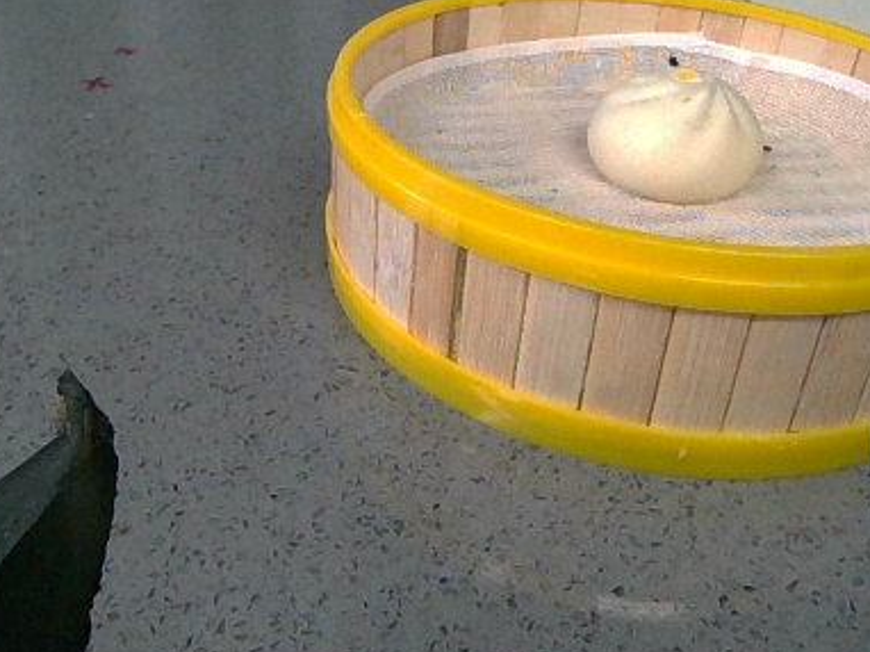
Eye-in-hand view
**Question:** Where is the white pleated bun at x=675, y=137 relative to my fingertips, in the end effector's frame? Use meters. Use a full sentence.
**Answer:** Using the gripper's own axes, the move from the fingertips to the white pleated bun at x=675, y=137 is 0.078 m to the right, 0.042 m down and 0.192 m forward.

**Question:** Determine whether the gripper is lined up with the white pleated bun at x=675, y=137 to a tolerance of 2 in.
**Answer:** No

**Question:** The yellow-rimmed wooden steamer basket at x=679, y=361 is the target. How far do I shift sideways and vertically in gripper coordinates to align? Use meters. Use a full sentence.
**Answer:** Aligning the claw with the yellow-rimmed wooden steamer basket at x=679, y=361 in the gripper's frame takes 0.057 m to the right and 0.059 m down.

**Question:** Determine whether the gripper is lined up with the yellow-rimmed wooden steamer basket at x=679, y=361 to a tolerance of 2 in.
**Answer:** No

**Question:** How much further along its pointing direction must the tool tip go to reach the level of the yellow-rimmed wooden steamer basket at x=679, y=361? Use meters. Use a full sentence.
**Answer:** Along where the gripper points, the separation between its tips and the yellow-rimmed wooden steamer basket at x=679, y=361 is 0.097 m.

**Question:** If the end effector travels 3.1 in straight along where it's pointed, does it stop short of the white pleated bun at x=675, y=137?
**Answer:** Yes

